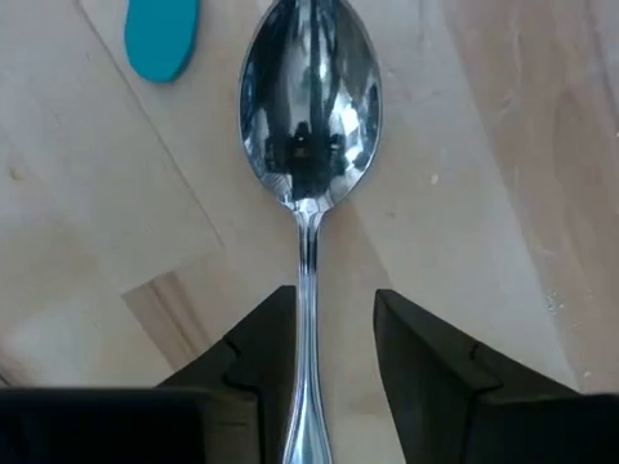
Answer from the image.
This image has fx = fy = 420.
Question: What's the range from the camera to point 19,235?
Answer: roughly 140 mm

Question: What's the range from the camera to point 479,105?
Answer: roughly 122 mm

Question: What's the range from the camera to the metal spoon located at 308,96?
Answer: roughly 105 mm

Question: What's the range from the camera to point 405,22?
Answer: roughly 115 mm

